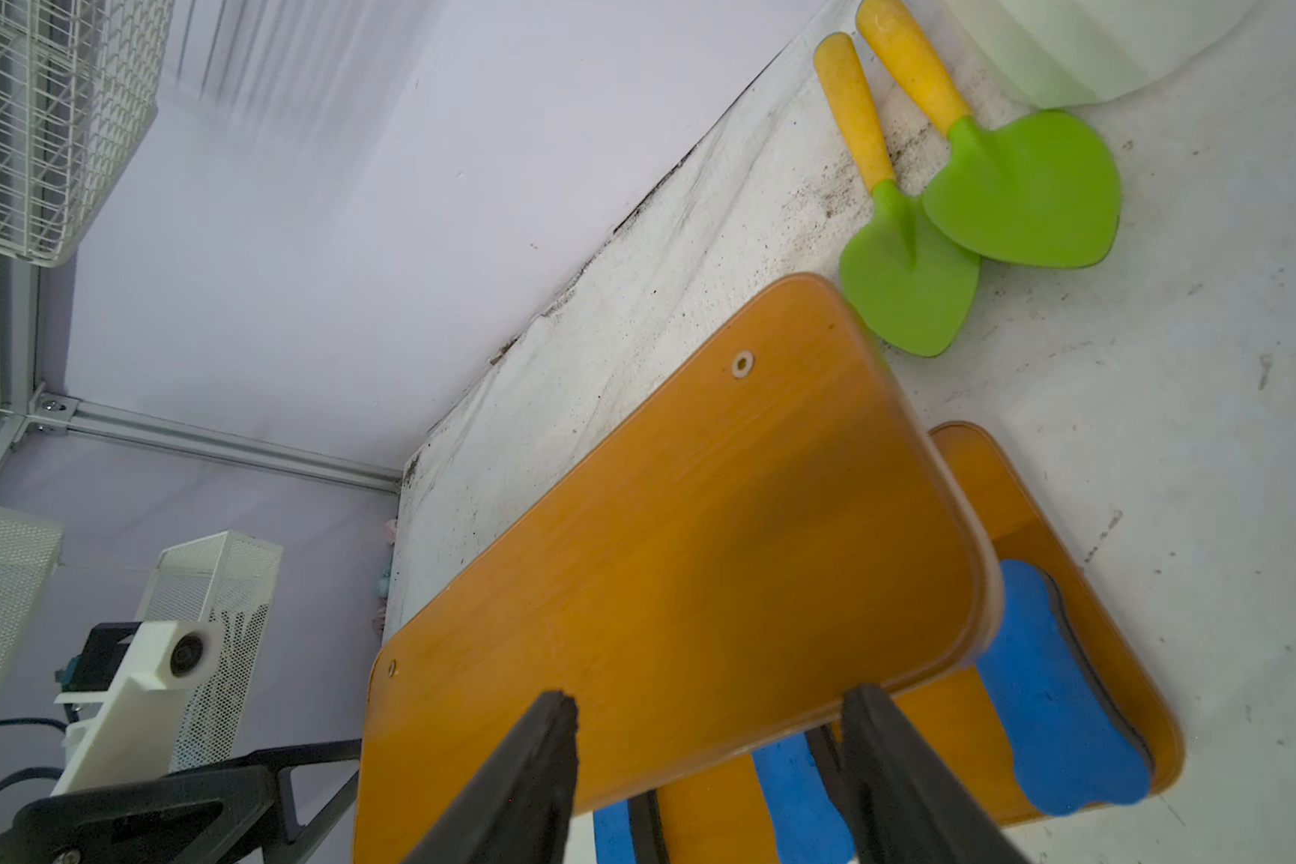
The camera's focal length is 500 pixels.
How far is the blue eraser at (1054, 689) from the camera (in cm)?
15.2
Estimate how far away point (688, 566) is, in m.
0.136
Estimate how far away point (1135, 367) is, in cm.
19.8
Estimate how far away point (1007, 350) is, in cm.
23.2
